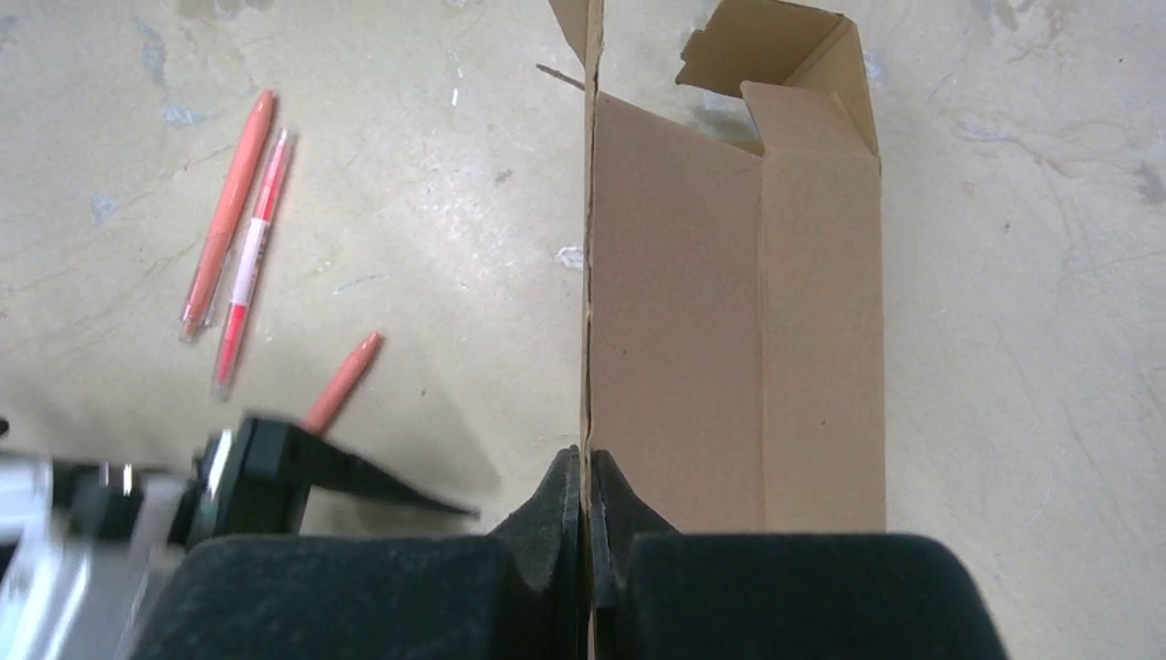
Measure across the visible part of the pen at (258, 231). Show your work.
Actual size ≈ 15.4 cm
Edge pixels: (217, 395), (284, 130)
Size in pixels = √((284 - 217)² + (395 - 130)²) = 273 px
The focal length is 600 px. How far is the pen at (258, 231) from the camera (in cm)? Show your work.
Distance = focal length × actual size / size in pixels = 600 × 15.4 / 273 = 33.8 cm
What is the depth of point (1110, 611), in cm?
30.6
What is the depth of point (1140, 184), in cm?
31.3
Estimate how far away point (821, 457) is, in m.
0.256
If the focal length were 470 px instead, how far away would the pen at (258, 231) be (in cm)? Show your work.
Distance = focal length × actual size / size in pixels = 470 × 15.4 / 273 = 26.5 cm
